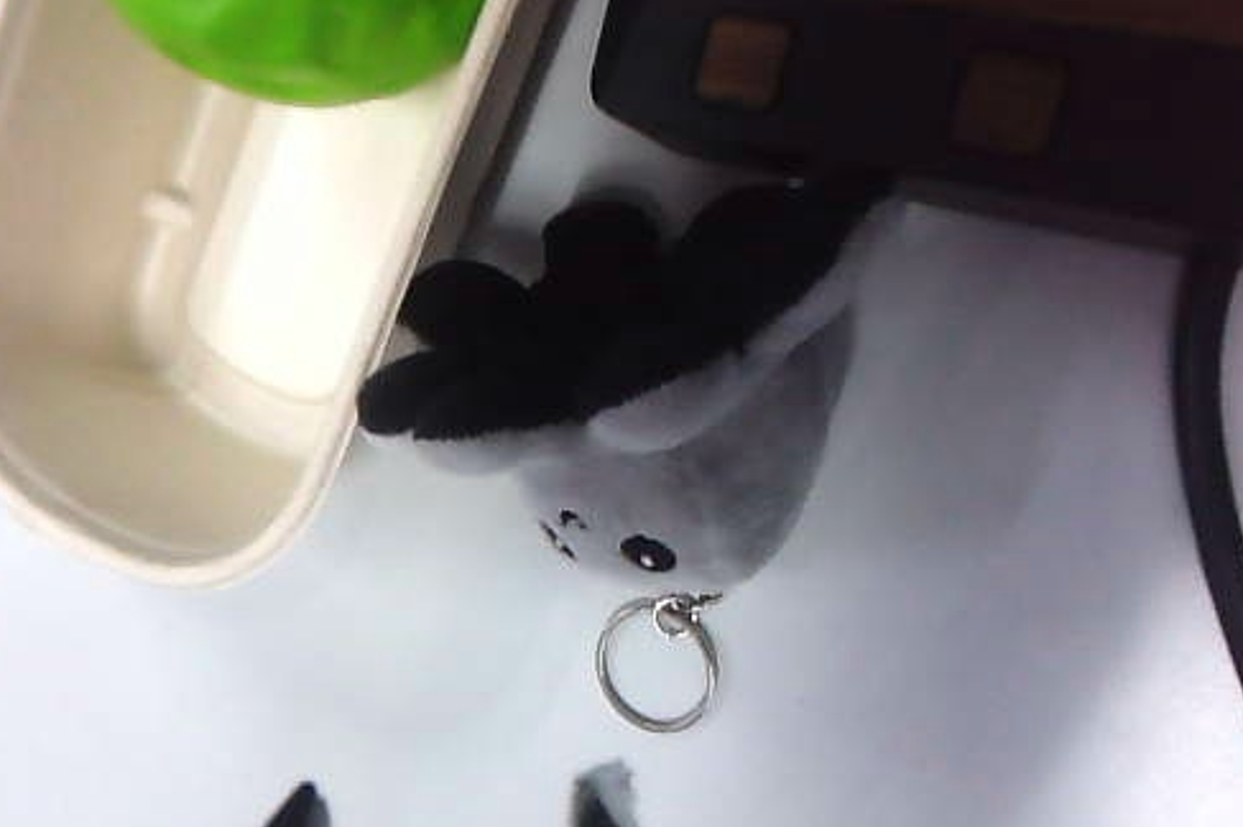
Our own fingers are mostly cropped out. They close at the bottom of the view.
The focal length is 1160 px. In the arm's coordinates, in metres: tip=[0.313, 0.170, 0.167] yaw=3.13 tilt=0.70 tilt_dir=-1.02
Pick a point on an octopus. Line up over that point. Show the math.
Octopus: pixel (705, 447)
Spot straight below the gripper: (810, 558)
Offset right in the picture ≈ -0.003 m
Offset up in the picture ≈ 0.024 m
Picture right, in the arm's axes = (cos(yaw), sin(yaw)) = (cos(3.13), sin(3.13)) = (-1.000, 0.012)
Picture up, in the arm's axes = (-sin(yaw), cos(yaw)) = (-0.012, -1.000)
Move = offset right × picture right + offset up × picture up = -0.003 × (-1.000, 0.012) + 0.024 × (-0.012, -1.000) = (0.003, -0.024) m
Target = tip + move = (0.313, 0.170) + (0.003, -0.024) = (0.316, 0.146) m
Distance to move = √(0.003² + (-0.024)²) = 0.024 m
Lined up already (within 0.02 m)? 0.024 ≥ 0.02, so no
